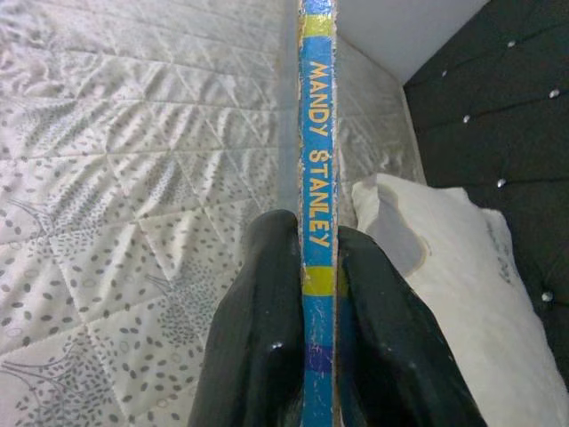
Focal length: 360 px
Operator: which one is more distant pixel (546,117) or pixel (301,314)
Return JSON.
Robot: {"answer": "pixel (546,117)"}
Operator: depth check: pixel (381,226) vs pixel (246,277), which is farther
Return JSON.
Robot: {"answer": "pixel (381,226)"}
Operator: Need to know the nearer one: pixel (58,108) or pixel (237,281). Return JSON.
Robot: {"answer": "pixel (237,281)"}
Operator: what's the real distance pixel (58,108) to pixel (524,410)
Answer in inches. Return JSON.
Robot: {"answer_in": 26.2}
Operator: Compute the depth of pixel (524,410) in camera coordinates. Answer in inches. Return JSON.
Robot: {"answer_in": 16.6}
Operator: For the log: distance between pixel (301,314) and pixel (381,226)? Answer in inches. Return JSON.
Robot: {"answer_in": 22.5}
